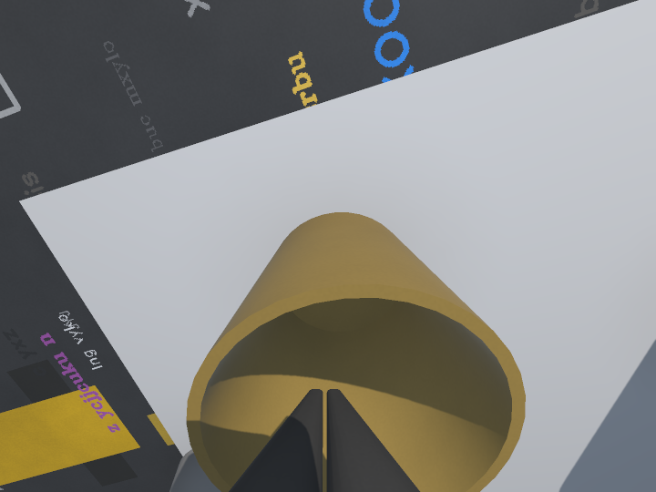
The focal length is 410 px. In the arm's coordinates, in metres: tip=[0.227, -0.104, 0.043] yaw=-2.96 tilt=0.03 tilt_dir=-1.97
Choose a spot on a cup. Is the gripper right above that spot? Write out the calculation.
Cup: pixel (363, 353)
Where the gripper would land: (322, 271)
Gap right in the image: about 0.016 m
Gap up in the image: about -0.028 m
Image right, in the arm's axes = (cos(yaw), sin(yaw)) = (cos(-2.96), sin(-2.96)) = (-0.984, -0.181)
Image up, in the arm's axes = (-sin(yaw), cos(yaw)) = (0.181, -0.984)
Move = gap right * image right + gap up * image up = 0.016 * (-0.984, -0.181) + (-0.028) * (0.181, -0.984) = (-0.021, 0.025) m
Goal = tip + move = (0.227, -0.104) + (-0.021, 0.025) = (0.206, -0.079) m
Distance to move = sqrt((-0.021)^2 + 0.025^2) = 0.033 m
Lined up (within 0.02 m)? 0.033 >= 0.02, so no
